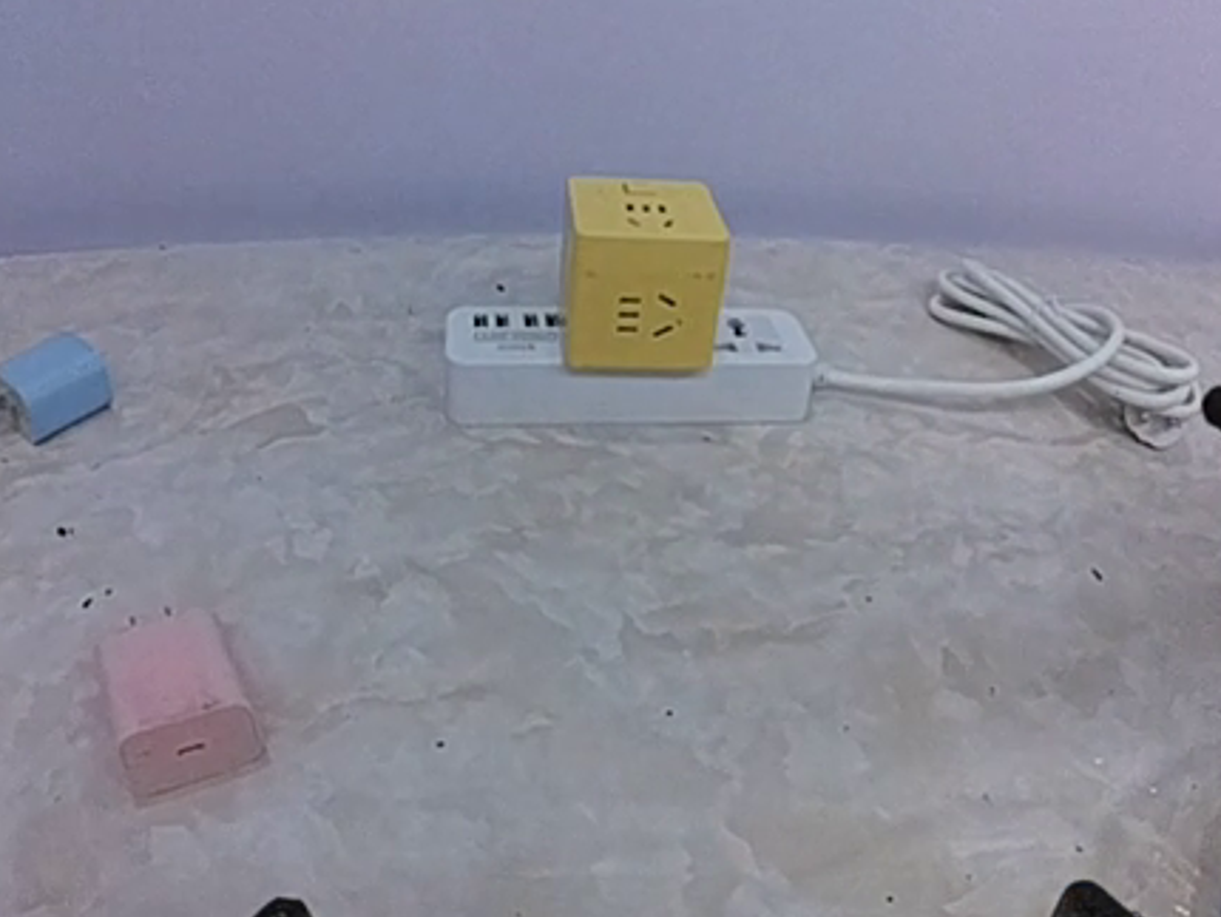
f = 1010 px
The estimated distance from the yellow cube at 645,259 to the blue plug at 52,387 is 25.2 centimeters.
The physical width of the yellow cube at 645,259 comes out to 6.2 centimeters.
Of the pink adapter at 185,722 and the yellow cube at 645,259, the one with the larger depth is the yellow cube.
